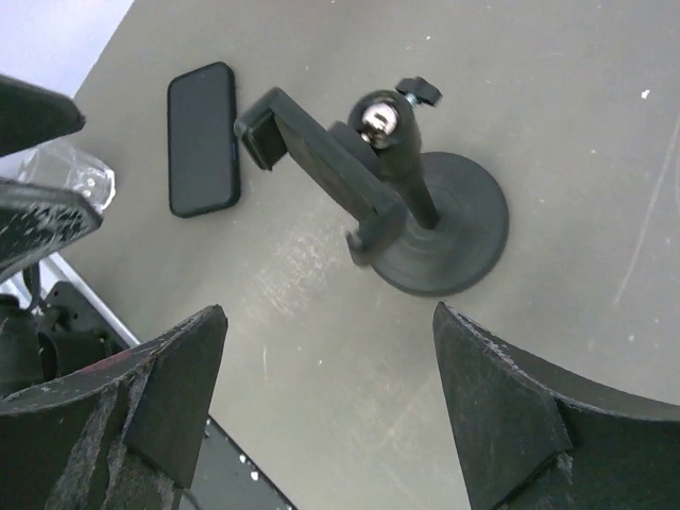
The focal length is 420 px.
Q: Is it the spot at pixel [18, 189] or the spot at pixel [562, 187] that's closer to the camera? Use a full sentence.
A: For the spot at pixel [18, 189] versus the spot at pixel [562, 187], closer to the camera is the spot at pixel [18, 189].
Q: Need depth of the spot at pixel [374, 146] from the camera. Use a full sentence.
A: The spot at pixel [374, 146] sits 166 mm from the camera.
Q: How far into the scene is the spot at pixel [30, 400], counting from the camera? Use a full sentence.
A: In this image, the depth of the spot at pixel [30, 400] is roughly 71 mm.
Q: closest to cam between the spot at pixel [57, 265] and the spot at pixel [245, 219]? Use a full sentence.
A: From the camera's viewpoint, the closer of the spot at pixel [57, 265] and the spot at pixel [245, 219] is the spot at pixel [245, 219].
